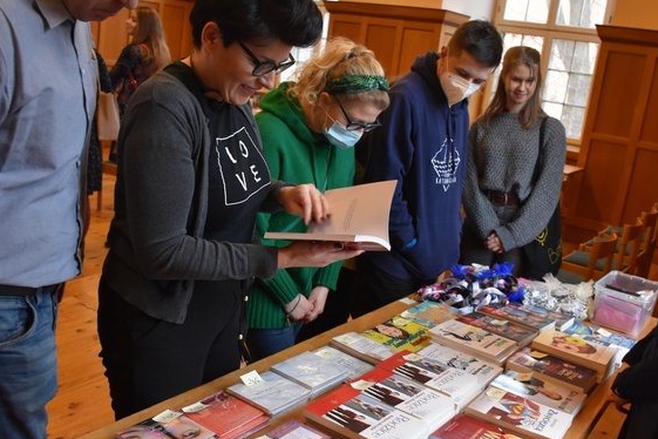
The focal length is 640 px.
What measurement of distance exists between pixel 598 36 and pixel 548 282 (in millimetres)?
4880

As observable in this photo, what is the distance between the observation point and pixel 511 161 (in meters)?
2.79

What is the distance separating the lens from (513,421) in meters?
1.40

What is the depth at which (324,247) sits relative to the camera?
1.46 metres

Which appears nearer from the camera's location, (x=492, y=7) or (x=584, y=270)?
(x=584, y=270)

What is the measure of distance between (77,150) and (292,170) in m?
0.81

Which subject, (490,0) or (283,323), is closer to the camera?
(283,323)

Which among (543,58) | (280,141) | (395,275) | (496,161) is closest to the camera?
(280,141)

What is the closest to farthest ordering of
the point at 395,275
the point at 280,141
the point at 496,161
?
1. the point at 280,141
2. the point at 395,275
3. the point at 496,161

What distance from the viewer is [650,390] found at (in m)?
1.57

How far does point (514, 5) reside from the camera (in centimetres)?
726

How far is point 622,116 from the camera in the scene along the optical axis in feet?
20.7

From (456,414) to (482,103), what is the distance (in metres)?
6.46

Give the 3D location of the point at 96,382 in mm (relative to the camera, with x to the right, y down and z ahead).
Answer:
(-1042, 729, 2868)

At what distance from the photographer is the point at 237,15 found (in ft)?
4.25

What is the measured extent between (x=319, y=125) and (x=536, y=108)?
130cm

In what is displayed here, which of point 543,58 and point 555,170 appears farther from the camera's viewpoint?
point 543,58

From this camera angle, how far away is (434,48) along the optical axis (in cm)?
685

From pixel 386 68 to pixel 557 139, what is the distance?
487 cm

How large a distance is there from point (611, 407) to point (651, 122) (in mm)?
4034

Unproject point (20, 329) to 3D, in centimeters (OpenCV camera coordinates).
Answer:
(-56, 20, 117)

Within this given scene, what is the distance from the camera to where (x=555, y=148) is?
2817 millimetres

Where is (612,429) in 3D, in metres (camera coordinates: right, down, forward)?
(1.36, 1.01, 3.05)
